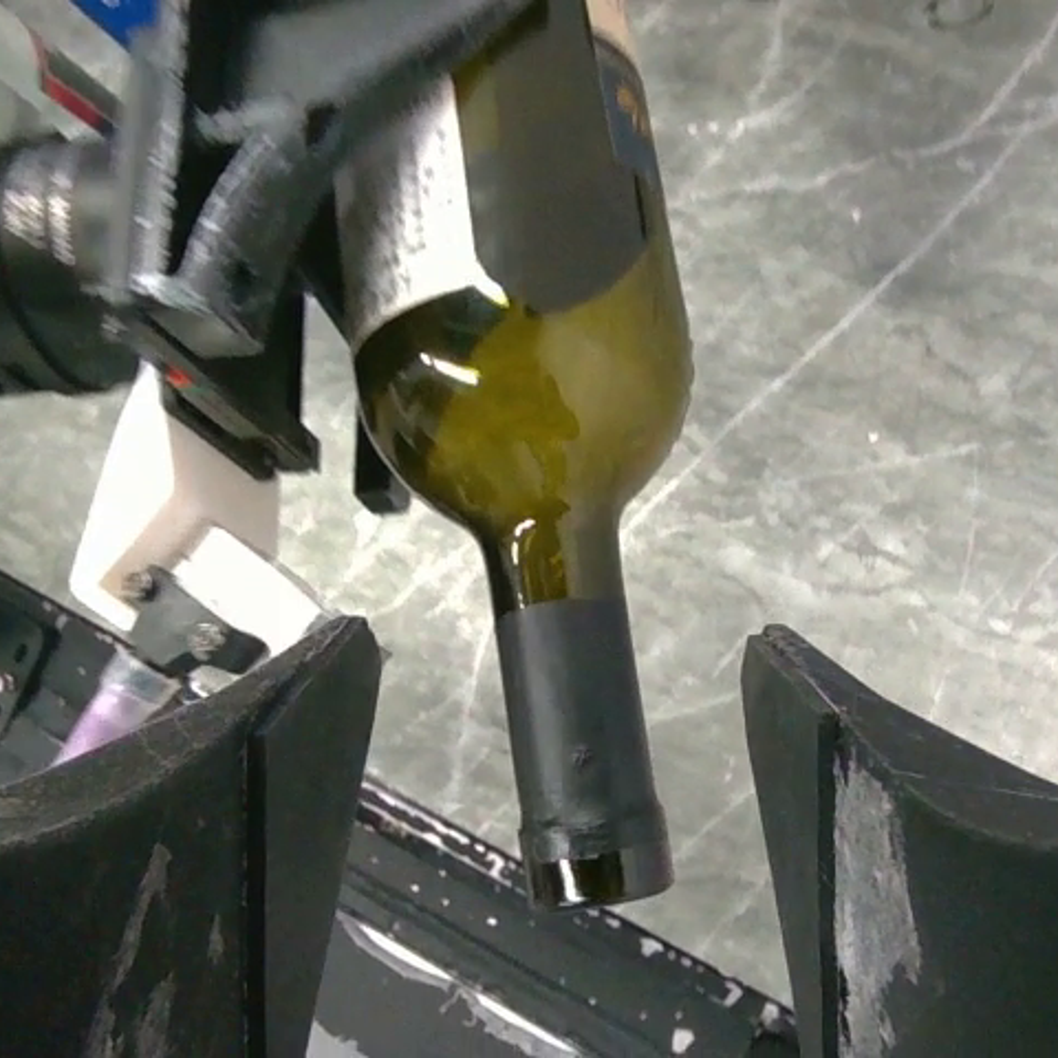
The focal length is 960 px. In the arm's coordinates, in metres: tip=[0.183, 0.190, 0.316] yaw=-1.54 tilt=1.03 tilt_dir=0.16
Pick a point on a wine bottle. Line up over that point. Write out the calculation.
Wine bottle: pixel (519, 329)
Going straight down, the gripper lands at: (609, 648)
Offset right in the picture ≈ -0.015 m
Offset up in the picture ≈ 0.061 m
Picture right, in the arm's axes = (cos(yaw), sin(yaw)) = (cos(-1.54), sin(-1.54)) = (0.031, -1.000)
Picture up, in the arm's axes = (-sin(yaw), cos(yaw)) = (1.000, 0.031)
Move = offset right × picture right + offset up × picture up = -0.015 × (0.031, -1.000) + 0.061 × (1.000, 0.031) = (0.061, 0.017) m
Target = tip + move = (0.183, 0.190) + (0.061, 0.017) = (0.244, 0.207) m
Distance to move = √(0.061² + 0.017²) = 0.063 m
Lined up before moving (within 0.02 m)? 0.063 ≥ 0.02, so no
